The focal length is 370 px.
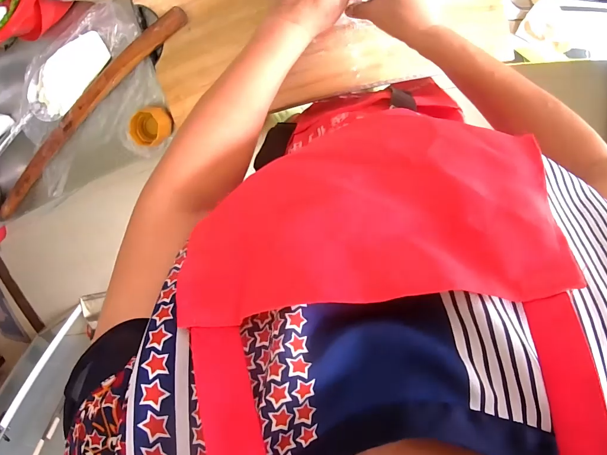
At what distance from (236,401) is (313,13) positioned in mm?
359

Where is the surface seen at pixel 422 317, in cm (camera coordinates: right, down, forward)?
(5.1, 3.9, 14.9)

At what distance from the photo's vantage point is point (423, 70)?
453 mm

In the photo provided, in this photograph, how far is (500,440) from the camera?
0.329 ft

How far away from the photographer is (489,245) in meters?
0.157

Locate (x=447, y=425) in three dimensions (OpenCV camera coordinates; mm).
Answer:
(50, 68, 106)

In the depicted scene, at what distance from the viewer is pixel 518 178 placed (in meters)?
0.181

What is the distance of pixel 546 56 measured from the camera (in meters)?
0.419

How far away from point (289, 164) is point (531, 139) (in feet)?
0.537

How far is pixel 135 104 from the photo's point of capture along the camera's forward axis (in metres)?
0.496

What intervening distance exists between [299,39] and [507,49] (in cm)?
30.1

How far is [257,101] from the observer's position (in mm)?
324

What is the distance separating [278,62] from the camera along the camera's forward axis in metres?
0.335

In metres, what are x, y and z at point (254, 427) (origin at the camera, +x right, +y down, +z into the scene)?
(-0.020, 0.078, 0.126)

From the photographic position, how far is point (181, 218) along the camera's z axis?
0.872 ft

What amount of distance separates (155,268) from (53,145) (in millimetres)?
467

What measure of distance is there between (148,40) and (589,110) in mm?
1623

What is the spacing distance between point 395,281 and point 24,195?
2.460 ft
